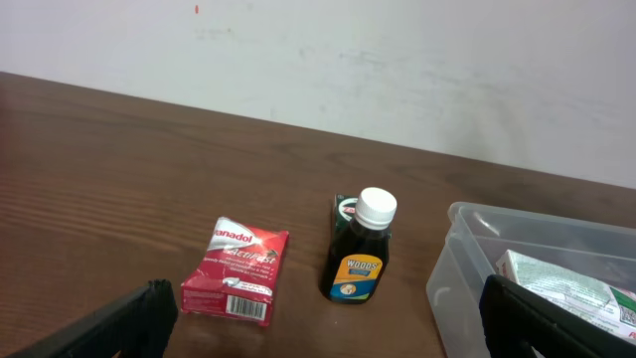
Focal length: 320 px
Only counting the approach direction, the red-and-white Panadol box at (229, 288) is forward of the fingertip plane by 11.3 centimetres.
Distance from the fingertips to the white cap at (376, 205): 15.7 centimetres.
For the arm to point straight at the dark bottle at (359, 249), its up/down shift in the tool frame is 9.1 centimetres down.
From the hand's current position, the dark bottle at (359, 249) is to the right.
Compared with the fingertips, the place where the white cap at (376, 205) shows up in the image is higher.
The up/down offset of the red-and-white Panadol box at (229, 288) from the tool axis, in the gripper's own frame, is 11.0 centimetres down.
